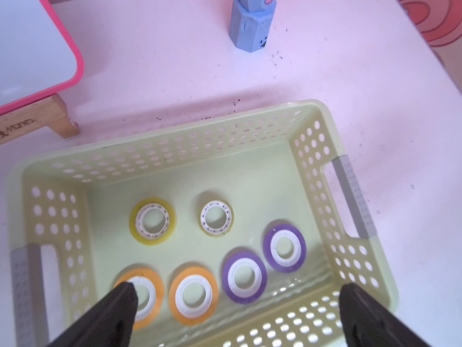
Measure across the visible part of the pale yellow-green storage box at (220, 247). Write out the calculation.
Physical span ≈ 29.6 cm
Endpoints: (13, 290), (370, 217)
Apparent span = √((370 - 13)² + (290 - 217)²) = 364 px
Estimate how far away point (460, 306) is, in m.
0.293
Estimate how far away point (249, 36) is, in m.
0.310
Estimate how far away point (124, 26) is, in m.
0.305
